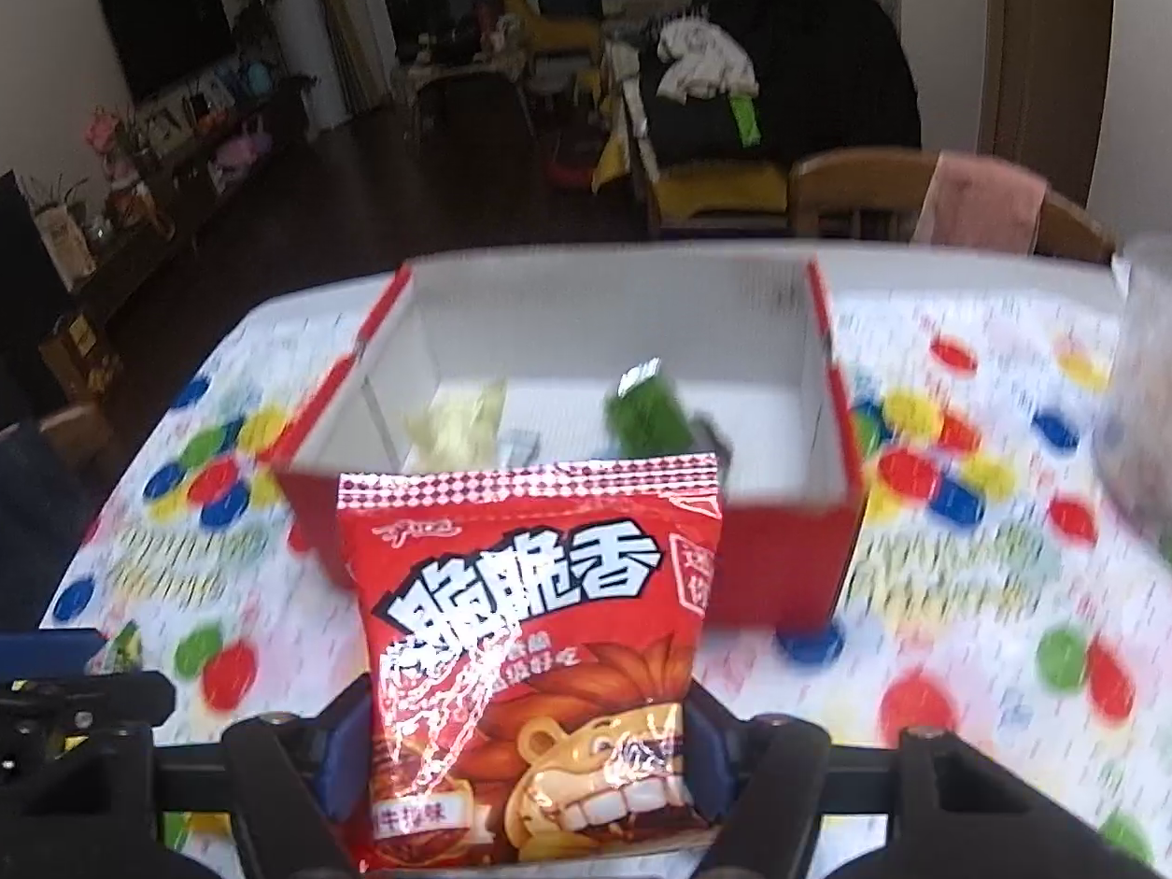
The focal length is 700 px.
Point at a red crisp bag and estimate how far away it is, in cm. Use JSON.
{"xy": [531, 607], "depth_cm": 13.2}
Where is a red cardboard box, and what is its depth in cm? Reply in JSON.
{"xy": [552, 320], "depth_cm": 47.4}
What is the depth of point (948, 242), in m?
0.732
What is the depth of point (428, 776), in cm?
12.3
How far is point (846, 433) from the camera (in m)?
0.290
